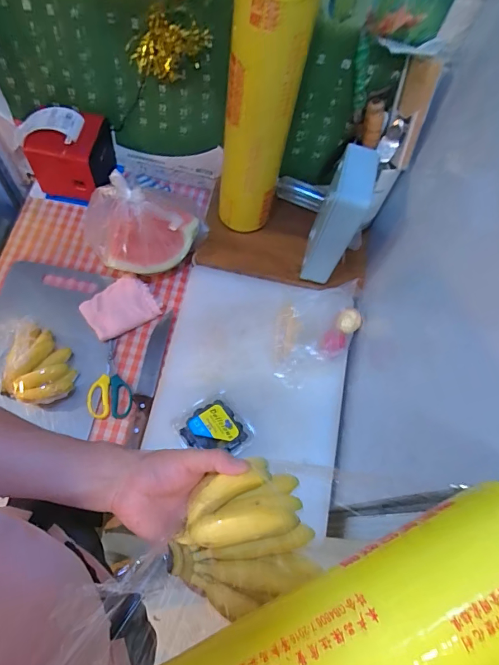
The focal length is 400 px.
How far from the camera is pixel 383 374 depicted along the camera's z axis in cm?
68.6

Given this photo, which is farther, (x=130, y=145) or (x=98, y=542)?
(x=130, y=145)

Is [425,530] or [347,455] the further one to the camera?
[347,455]

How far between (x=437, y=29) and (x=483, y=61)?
0.252ft

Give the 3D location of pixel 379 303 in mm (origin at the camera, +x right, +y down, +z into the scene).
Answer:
(218, -38, 721)

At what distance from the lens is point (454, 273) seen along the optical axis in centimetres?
67.6

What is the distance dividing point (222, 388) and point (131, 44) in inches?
20.29

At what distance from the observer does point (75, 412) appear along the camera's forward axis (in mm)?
636

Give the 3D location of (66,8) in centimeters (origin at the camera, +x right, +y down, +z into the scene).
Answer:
(-28.0, -47.5, 65.7)

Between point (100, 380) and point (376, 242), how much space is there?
0.546 metres

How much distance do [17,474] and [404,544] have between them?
312 mm

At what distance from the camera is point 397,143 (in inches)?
25.80

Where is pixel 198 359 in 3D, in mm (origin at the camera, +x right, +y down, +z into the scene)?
(-92, 54, 697)

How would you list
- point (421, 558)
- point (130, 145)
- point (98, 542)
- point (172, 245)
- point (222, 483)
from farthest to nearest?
point (130, 145) > point (172, 245) > point (98, 542) > point (222, 483) > point (421, 558)

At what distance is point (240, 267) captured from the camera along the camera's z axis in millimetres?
780

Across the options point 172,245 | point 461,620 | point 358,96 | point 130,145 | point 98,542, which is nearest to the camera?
point 461,620

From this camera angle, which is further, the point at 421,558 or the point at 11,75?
the point at 11,75

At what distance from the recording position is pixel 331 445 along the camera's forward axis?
652 mm

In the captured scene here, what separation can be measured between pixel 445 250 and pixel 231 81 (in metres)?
0.401

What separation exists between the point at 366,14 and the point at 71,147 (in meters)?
0.498

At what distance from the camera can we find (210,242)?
78.9cm

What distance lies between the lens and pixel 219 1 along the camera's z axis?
628 mm

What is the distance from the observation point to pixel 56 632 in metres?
0.258
